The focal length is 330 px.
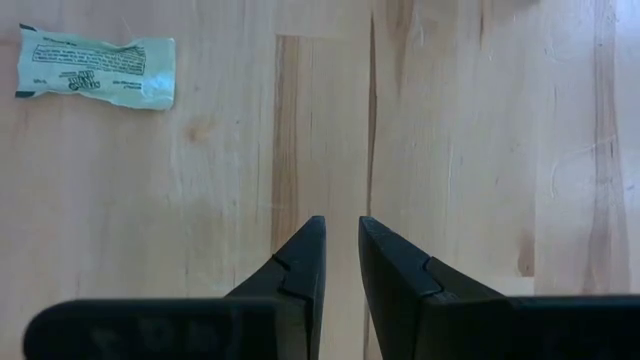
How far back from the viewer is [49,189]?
0.432ft

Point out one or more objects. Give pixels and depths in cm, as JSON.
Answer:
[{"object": "stray packet", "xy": [97, 69], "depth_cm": 12.8}]

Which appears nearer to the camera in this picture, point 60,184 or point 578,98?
point 60,184

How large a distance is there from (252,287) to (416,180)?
4.34 inches

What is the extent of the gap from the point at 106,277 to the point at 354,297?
4.18 inches

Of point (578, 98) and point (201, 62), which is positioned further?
point (578, 98)

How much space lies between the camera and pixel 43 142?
131 millimetres

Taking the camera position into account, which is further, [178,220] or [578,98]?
[578,98]

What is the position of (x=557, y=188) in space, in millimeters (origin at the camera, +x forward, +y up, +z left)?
(162, -5, -121)

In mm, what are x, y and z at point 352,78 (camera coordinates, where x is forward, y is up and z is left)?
(149, 46, -16)

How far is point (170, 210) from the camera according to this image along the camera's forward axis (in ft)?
0.453

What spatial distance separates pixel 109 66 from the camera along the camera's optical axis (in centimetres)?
12.9

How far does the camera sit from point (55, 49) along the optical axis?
0.127m

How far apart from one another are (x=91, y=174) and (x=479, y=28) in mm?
188

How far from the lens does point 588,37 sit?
0.542 ft

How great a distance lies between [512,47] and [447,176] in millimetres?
73

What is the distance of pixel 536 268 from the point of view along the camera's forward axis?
0.160m

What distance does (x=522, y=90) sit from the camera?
160 mm
